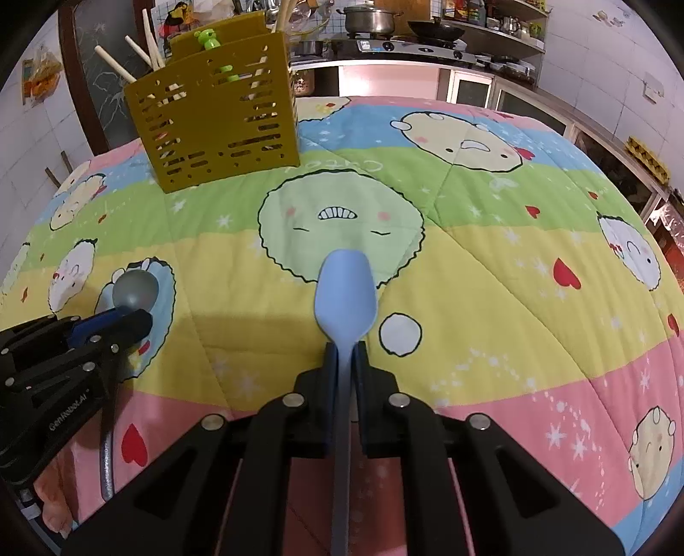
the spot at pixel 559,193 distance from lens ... 185 mm
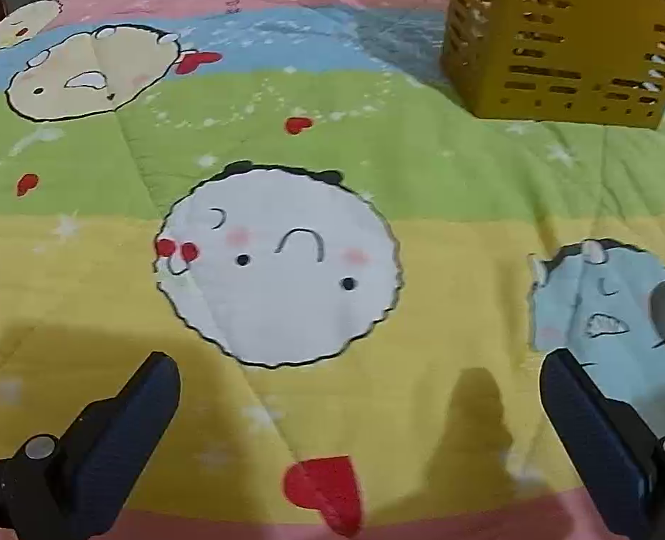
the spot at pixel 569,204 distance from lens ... 183 mm
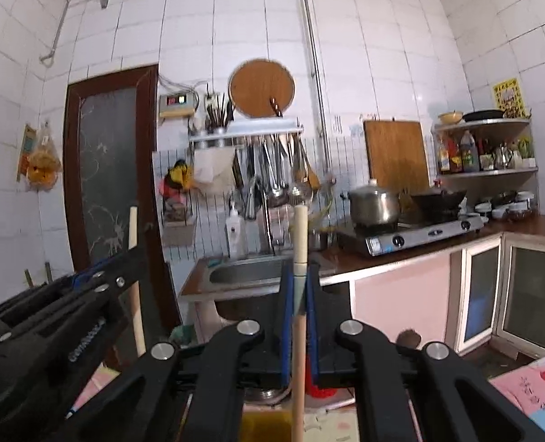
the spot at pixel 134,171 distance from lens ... 1401 mm
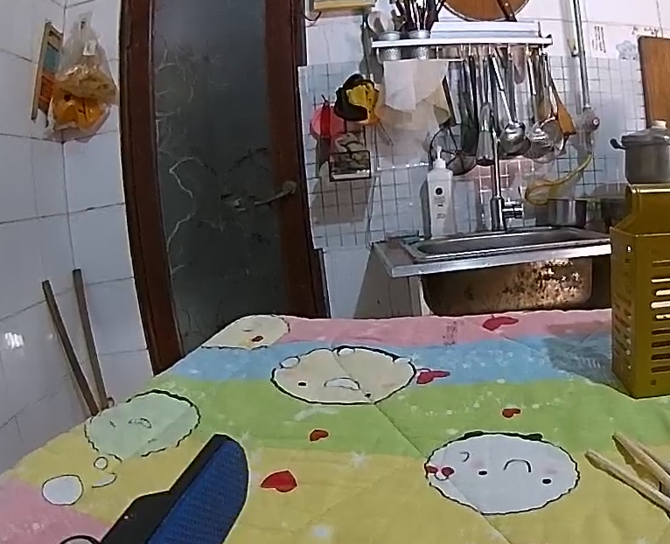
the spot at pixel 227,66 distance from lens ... 1696 mm
